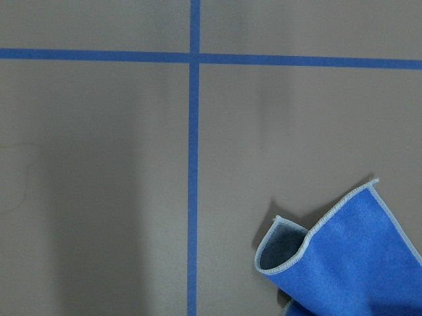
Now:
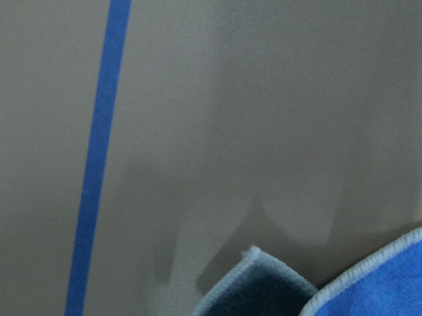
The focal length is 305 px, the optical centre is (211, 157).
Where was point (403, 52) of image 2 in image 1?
[322, 115]
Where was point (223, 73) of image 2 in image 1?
[244, 140]
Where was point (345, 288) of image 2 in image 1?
[321, 226]
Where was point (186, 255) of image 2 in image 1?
[243, 231]
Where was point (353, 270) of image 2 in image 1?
[323, 218]
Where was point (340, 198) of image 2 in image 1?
[310, 186]
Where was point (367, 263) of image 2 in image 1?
[329, 213]
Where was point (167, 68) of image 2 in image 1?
[218, 142]
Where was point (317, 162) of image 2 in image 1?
[296, 172]
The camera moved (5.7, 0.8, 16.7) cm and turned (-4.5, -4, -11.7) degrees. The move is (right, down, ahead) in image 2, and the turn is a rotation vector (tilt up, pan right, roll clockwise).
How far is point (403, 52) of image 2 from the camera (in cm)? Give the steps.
In image 1: (322, 115)
Lens distortion: small
Corrected for the turn = (322, 115) rotated by (4.5, 4, 11.7) degrees = (357, 116)
Parallax in y = 116 - 52 = 64 px
Pixels from centre = 116 - 157 = -41 px
Depth = (focal length · move down - pixels from centre · move ahead) / parallax = (305 · 0.8 - (-41) · 16.7) / 64 = (244 - (-684.7)) / 64 = 928.7 / 64 = 14.5 cm
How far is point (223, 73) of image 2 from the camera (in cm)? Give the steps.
In image 1: (244, 140)
Lens distortion: small
Corrected for the turn = (244, 140) rotated by (4.5, 4, 11.7) degrees = (271, 125)
Parallax in y = 125 - 73 = 52 px
Pixels from centre = 125 - 157 = -32 px
Depth = (focal length · move down - pixels from centre · move ahead) / parallax = (305 · 0.8 - (-32) · 16.7) / 52 = (244 - (-534.4)) / 52 = 778.4 / 52 = 15.0 cm
